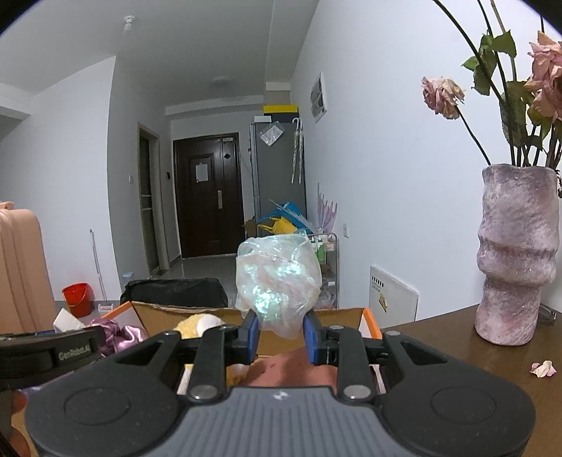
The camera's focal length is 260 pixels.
Query: Which is more close to camera, the spot at pixel (167, 69) or the spot at pixel (145, 147)? Reply in plain English.
Result: In the depth comparison of the spot at pixel (167, 69) and the spot at pixel (145, 147), the closer one is the spot at pixel (167, 69).
Query: Compute the depth of the spot at pixel (432, 226) in camera coordinates. Reply in plain English.
Result: Along the camera's viewing axis, the spot at pixel (432, 226) is 2.5 ft out.
Query: Is it the case that the spot at pixel (139, 256) is closer to the camera than the spot at pixel (450, 65)?
Result: Nope.
Query: I need to know: is the spot at pixel (309, 117) over 5 ft from the camera?
Result: Yep.
Query: Report the depth value at the spot at pixel (92, 271). Reply in plain English.
Result: Along the camera's viewing axis, the spot at pixel (92, 271) is 7.2 ft out.
